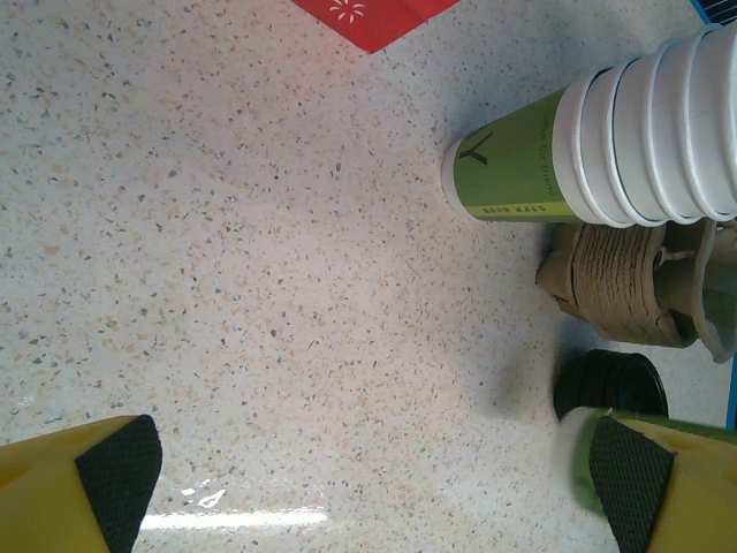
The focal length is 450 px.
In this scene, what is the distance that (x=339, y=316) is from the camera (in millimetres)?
272

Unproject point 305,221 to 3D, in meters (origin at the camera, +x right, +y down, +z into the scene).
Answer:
(-0.036, -0.031, 0.258)

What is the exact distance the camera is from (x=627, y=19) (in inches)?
18.33

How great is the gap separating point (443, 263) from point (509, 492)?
20.2 centimetres

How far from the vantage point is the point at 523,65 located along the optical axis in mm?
369

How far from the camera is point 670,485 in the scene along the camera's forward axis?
0.069 meters

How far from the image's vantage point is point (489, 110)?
0.346 m

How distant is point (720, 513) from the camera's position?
0.060m

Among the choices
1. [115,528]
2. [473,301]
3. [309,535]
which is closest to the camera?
[115,528]

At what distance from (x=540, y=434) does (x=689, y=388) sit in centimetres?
31.9

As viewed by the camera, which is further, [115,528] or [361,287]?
[361,287]

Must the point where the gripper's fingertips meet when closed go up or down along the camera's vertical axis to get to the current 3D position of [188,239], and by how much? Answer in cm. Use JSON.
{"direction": "up", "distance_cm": 5.2}

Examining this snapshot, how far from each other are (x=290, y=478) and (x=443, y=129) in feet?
0.817

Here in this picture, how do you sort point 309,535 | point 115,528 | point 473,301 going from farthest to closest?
point 473,301, point 309,535, point 115,528

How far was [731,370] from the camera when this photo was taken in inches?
25.80

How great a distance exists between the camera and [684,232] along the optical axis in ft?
1.005

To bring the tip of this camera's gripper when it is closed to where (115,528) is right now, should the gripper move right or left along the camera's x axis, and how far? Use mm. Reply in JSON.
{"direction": "left", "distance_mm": 46}

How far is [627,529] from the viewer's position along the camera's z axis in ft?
0.265

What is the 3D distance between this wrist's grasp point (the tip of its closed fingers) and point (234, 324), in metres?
0.160

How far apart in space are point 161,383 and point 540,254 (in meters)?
0.309

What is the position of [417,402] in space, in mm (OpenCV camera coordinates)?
(34, 87, 308)

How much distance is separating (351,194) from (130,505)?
21.7cm

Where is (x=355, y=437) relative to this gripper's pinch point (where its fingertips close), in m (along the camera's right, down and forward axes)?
(-0.009, 0.067, 0.187)

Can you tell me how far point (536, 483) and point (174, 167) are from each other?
37.5 cm

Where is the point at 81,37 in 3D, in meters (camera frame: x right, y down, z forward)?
(-0.126, -0.105, 0.195)

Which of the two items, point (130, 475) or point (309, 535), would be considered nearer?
point (130, 475)

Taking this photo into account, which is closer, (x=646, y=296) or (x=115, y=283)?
(x=115, y=283)
